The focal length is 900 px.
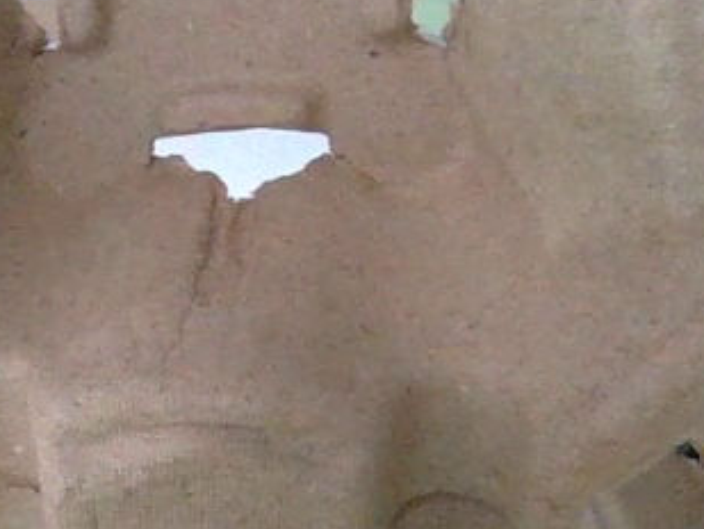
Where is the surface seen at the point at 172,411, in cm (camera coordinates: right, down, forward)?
(-1.6, 1.3, 7.9)

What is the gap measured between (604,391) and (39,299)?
54 mm

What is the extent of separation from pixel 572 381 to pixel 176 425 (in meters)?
0.037

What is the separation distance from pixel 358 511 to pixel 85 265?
0.118ft

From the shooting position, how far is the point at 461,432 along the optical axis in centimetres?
8.8

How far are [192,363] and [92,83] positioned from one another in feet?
0.107

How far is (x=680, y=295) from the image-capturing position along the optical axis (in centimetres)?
8.2

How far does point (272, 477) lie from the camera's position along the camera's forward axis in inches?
3.12

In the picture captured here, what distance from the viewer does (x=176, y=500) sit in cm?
8.0

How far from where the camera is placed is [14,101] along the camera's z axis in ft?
0.299

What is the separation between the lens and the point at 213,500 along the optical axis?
8.0cm

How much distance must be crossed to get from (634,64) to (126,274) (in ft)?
0.161

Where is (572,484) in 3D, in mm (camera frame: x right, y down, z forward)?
(21, 21, 88)

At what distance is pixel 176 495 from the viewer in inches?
3.14

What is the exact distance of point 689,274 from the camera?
80 millimetres

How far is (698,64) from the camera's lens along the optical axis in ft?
0.230

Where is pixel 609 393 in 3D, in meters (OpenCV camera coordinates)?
(0.023, 0.012, 0.085)
